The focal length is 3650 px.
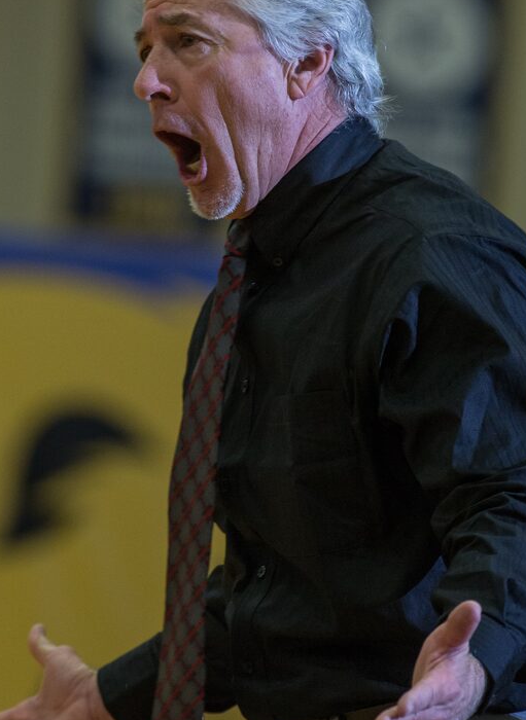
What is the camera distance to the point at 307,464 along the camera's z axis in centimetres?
364

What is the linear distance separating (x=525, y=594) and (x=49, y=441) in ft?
26.6

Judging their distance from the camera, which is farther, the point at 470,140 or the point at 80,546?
the point at 470,140

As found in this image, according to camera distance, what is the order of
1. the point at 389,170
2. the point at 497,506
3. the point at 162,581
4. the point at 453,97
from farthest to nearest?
the point at 453,97
the point at 162,581
the point at 389,170
the point at 497,506

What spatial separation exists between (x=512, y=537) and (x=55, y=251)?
8223 mm

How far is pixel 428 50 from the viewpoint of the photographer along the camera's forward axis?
1919cm

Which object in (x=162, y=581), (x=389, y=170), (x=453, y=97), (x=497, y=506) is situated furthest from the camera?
(x=453, y=97)

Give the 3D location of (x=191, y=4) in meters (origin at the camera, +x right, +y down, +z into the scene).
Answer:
(-0.08, -0.39, 4.00)

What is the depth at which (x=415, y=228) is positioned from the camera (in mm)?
3640

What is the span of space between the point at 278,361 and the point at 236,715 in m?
7.52

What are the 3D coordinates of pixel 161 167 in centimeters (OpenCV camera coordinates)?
(-53, -101, 1900)

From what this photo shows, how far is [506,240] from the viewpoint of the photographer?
3.63m

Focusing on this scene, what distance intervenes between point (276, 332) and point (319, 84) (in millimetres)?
347

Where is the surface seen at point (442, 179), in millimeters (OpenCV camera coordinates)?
(189, -191, 3862)

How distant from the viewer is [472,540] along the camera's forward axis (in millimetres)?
3274

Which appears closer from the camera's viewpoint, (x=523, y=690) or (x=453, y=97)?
(x=523, y=690)

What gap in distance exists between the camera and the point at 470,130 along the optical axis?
63.2 ft

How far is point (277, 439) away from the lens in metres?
3.72

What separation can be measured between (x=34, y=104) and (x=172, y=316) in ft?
25.6

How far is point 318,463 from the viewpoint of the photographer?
3.63 meters

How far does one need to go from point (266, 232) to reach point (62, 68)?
15.2m

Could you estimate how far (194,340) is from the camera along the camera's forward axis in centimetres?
443

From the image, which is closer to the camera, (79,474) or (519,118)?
(79,474)
